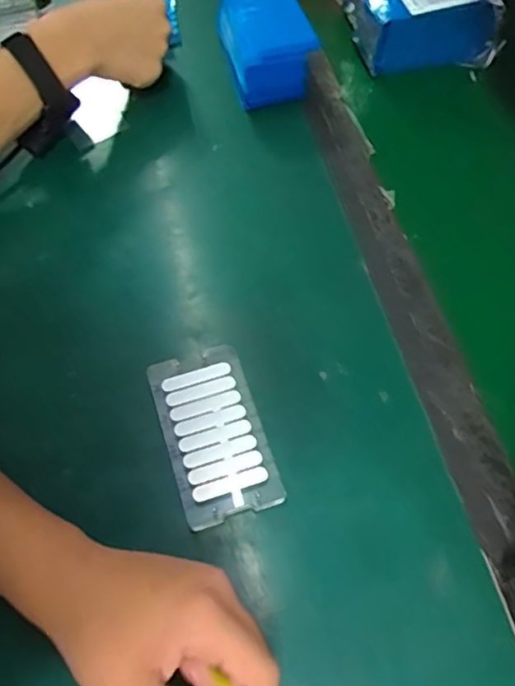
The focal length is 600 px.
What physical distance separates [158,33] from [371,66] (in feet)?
0.69

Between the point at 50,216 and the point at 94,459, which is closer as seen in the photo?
the point at 94,459

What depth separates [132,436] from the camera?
0.43 m

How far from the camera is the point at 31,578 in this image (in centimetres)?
33.9

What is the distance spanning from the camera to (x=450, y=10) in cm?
58.1

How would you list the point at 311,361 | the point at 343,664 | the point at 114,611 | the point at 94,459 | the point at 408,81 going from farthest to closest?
1. the point at 408,81
2. the point at 311,361
3. the point at 94,459
4. the point at 343,664
5. the point at 114,611

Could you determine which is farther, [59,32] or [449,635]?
[59,32]

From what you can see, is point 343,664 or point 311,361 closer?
point 343,664

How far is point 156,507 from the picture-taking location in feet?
1.31

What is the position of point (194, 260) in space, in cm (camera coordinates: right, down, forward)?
(-5.3, -6.9, 50.1)

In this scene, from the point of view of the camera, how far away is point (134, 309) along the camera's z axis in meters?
0.49

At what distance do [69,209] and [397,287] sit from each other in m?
0.30

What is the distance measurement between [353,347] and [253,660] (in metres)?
0.24

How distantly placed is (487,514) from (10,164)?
19.24 inches

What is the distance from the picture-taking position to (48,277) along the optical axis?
0.50 m

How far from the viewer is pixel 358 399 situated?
441 millimetres

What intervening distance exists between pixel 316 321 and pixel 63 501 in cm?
22.8

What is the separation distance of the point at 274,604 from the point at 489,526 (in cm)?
15.0

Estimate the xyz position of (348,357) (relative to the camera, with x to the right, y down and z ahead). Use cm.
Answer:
(6.9, 1.1, 46.0)

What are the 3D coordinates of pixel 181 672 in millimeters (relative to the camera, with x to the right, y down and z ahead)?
(-40, 172, 313)

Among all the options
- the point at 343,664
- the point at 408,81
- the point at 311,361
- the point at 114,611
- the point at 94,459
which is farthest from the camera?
the point at 408,81

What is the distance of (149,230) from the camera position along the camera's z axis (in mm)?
521

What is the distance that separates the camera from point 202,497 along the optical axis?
1.313 feet
